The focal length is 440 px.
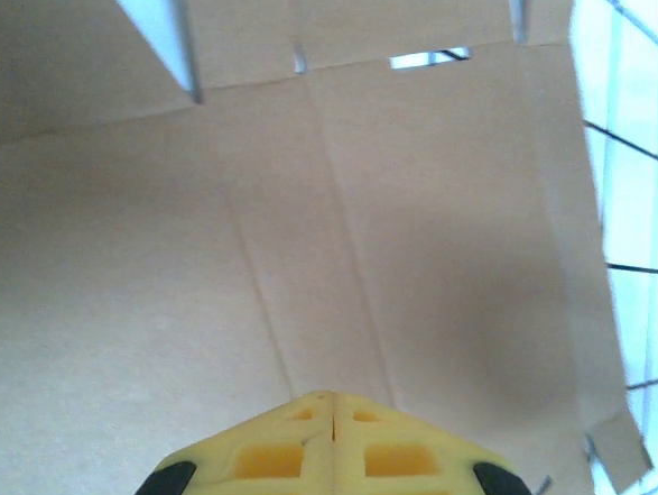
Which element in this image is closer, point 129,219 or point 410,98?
point 129,219

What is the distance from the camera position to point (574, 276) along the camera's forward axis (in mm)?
312

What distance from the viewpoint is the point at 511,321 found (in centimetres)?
26.8

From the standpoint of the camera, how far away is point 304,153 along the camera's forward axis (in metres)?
0.18

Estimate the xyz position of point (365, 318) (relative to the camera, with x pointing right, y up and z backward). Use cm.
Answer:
(1.7, -3.2, -20.2)

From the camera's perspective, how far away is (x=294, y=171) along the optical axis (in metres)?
0.18

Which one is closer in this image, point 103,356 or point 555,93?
point 103,356

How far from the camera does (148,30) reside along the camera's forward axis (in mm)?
145

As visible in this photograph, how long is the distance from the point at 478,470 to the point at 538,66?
0.937 ft

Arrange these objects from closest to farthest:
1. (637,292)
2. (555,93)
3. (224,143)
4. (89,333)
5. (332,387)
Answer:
(89,333) < (224,143) < (332,387) < (555,93) < (637,292)

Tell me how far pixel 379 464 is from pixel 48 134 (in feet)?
0.42

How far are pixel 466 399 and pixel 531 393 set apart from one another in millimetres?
66

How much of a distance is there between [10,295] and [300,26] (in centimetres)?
14.2

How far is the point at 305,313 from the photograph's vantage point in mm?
183

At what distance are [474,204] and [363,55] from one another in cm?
10.1

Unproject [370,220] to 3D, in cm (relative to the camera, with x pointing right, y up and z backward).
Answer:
(1.9, 1.2, -20.2)

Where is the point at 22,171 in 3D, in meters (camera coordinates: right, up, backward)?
(-0.089, 0.022, -0.126)

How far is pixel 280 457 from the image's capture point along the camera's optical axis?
7.2 centimetres

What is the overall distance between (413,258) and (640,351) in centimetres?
29.2

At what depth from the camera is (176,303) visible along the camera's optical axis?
0.15 m

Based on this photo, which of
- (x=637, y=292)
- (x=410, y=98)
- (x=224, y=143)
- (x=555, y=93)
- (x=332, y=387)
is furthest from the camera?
(x=637, y=292)

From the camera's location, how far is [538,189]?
0.928 ft

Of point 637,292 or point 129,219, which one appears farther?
point 637,292
